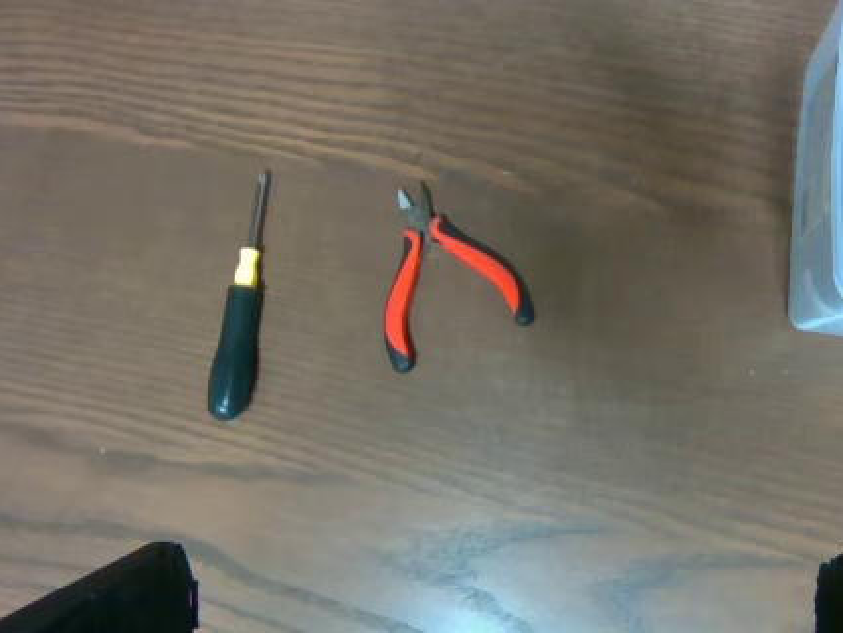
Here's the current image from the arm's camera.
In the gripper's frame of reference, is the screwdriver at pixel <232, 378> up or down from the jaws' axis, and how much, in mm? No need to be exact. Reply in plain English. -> It's 96 mm down in the gripper's frame.
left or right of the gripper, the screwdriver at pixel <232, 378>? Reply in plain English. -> Left, I think.
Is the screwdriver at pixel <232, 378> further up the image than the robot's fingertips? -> Yes.
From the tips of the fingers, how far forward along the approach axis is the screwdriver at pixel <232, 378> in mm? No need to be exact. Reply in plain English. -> Still 244 mm.
